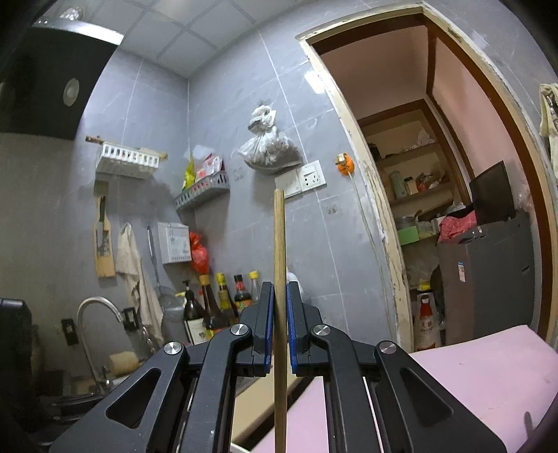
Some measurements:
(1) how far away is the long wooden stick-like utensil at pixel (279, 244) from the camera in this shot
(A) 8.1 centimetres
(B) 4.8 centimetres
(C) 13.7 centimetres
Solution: (C)
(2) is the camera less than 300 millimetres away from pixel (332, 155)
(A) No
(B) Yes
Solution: (A)
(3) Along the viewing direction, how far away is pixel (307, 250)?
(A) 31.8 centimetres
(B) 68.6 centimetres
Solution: (B)
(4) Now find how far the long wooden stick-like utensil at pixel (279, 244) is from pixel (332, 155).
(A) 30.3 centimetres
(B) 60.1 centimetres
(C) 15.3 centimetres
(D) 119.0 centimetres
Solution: (B)
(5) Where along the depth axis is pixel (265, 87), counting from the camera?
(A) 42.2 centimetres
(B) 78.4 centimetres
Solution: (B)
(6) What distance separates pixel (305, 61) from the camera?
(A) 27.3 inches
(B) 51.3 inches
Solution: (A)
